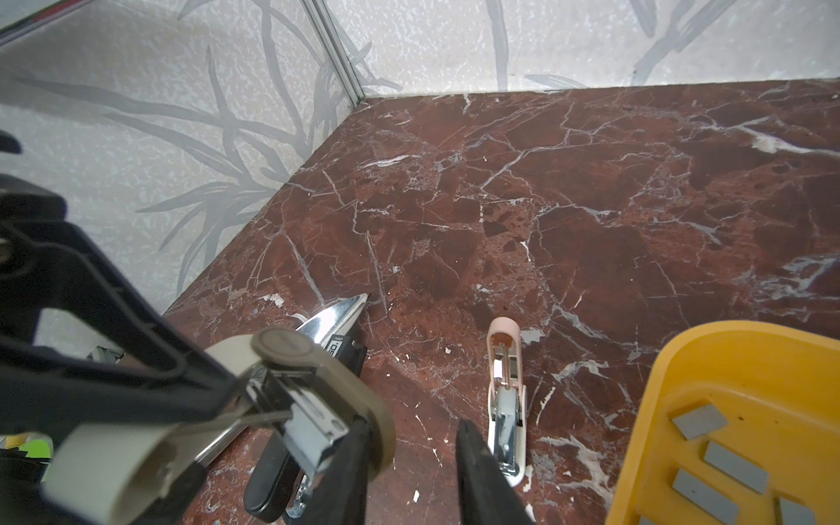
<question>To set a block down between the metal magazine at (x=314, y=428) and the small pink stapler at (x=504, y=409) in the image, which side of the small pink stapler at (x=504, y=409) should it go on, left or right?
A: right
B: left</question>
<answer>B</answer>
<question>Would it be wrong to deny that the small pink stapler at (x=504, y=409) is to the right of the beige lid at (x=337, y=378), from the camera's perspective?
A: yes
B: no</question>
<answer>A</answer>
